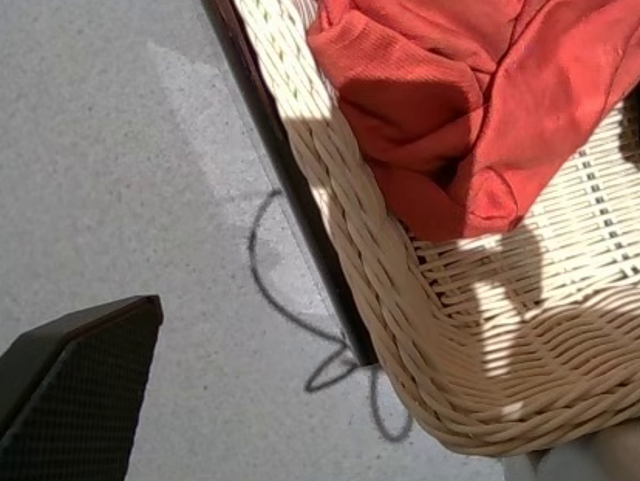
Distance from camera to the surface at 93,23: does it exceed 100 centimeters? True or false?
False

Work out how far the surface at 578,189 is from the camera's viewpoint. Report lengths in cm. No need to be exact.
26 centimeters

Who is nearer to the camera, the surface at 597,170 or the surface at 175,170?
The surface at 597,170

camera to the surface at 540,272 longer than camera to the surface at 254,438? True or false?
False

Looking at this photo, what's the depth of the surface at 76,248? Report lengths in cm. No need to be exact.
64 centimeters

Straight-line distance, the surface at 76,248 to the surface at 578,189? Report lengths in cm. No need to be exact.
53 centimeters

